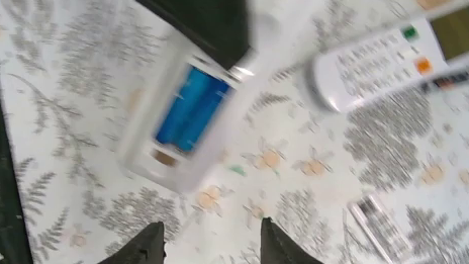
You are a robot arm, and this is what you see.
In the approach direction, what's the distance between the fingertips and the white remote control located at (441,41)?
18.3 cm.
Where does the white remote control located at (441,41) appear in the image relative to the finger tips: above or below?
Above.
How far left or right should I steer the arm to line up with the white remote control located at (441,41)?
Right 16.6 cm.
